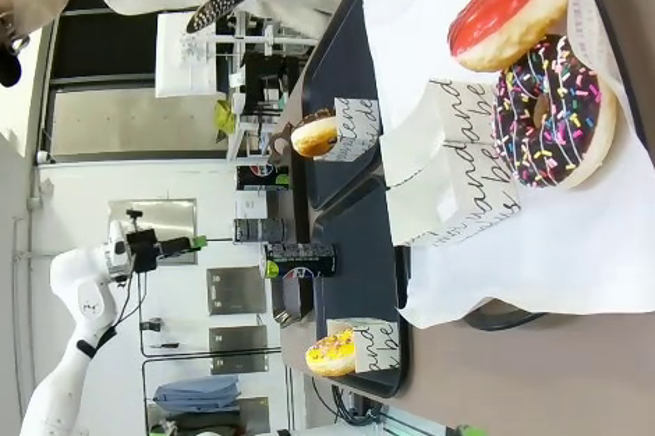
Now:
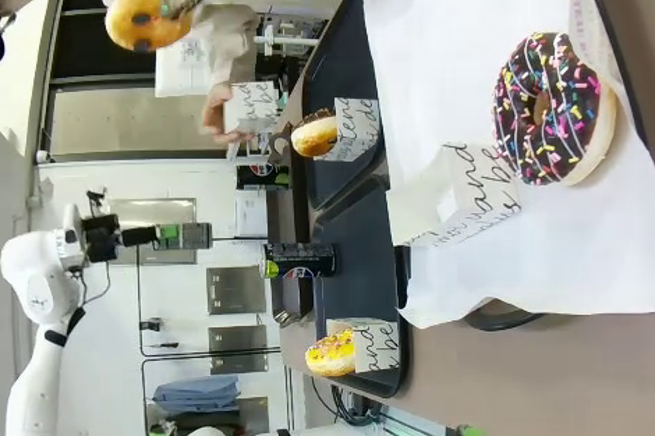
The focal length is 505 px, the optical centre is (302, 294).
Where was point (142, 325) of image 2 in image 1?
[143, 325]
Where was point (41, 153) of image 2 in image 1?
[41, 154]
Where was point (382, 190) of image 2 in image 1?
[382, 190]
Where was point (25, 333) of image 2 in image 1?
[27, 335]
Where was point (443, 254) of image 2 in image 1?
[443, 254]
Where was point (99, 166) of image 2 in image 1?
[100, 166]
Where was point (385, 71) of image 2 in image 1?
[384, 71]
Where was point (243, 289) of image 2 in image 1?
[243, 289]
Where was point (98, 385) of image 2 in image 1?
[99, 385]
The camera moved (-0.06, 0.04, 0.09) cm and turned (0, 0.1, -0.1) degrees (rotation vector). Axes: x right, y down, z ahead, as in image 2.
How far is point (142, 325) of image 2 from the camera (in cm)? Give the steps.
Match in image 1: (143, 325)
Lens distortion: small
Corrected for the turn = (143, 325) rotated by (0, -0.1, 0.1) degrees = (142, 325)
Disparity in x = 142 - 142 = 0 px, too small to triangulate
Depth ~ 370.2 cm
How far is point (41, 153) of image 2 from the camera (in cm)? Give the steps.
Match in image 1: (41, 154)
Lens distortion: too large to triangulate
Depth ~ 354.7 cm
